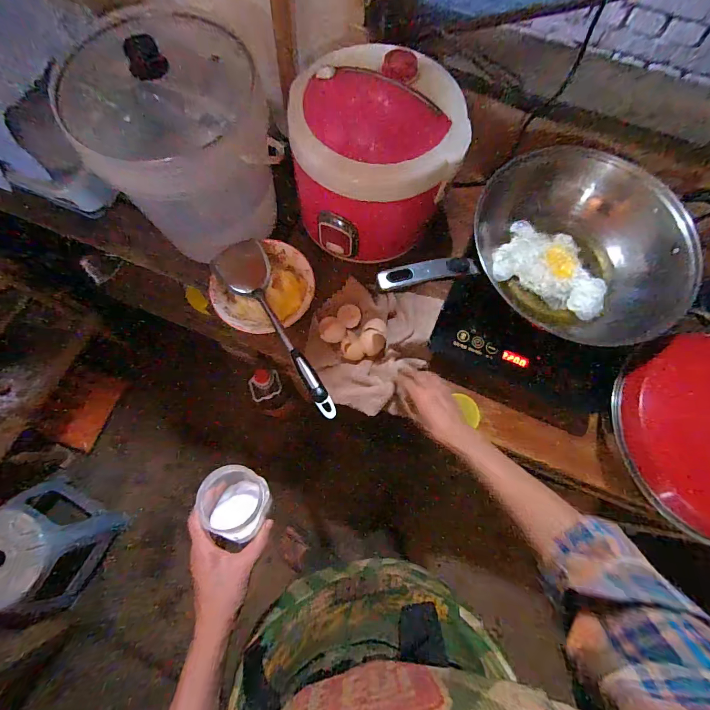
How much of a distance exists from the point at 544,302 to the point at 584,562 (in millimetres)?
406

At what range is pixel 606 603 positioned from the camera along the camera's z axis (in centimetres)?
28.7

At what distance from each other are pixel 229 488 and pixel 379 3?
2.489 feet

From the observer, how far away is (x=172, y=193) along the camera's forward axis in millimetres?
536

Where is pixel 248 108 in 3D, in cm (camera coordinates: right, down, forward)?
(-17.1, -39.1, 56.0)

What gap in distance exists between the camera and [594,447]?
1.972 feet

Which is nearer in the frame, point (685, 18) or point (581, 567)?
point (581, 567)

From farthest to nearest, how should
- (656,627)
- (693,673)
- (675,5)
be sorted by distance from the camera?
1. (675,5)
2. (656,627)
3. (693,673)

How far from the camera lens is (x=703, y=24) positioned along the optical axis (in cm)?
124.7

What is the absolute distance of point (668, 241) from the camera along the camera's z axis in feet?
1.887

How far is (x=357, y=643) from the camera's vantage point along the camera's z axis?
356 millimetres

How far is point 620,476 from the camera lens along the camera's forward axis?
0.576m

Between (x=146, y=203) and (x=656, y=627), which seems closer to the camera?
(x=656, y=627)

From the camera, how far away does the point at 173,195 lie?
0.537 m

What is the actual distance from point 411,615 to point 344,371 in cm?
34.4

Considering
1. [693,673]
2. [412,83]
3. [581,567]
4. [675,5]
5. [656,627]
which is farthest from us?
[675,5]

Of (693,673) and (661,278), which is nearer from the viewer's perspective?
(693,673)

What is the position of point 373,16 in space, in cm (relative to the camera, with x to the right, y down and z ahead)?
(2.8, -54.7, 57.9)

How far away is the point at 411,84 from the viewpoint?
49.2cm

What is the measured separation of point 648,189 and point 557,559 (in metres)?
0.599

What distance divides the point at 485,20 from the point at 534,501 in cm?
70.9

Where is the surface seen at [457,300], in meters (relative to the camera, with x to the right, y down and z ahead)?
(0.171, -0.093, 0.614)

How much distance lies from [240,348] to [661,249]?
2.211 ft
